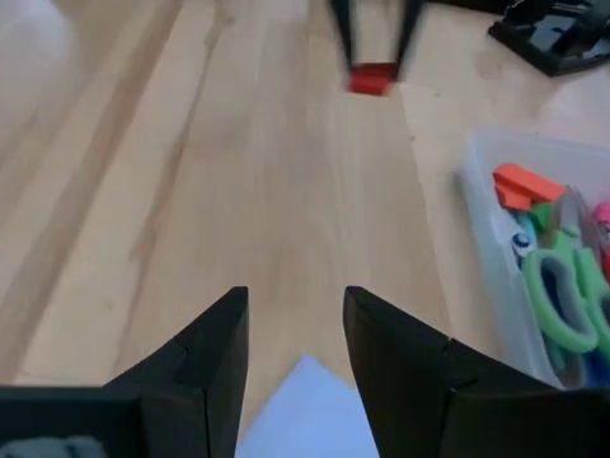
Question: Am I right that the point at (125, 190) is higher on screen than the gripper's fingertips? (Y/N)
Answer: Y.

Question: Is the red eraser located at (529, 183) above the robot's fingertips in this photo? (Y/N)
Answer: Y.

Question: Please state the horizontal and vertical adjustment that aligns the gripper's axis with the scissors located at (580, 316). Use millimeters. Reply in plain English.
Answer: 161 mm to the right and 62 mm down, then it's aligned.

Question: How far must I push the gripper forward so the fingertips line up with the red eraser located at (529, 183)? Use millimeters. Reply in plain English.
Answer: I'd say 199 mm.

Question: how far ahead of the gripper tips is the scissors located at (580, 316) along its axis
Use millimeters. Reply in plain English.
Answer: The scissors located at (580, 316) is 91 mm ahead.

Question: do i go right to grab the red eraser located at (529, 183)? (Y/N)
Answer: Y.

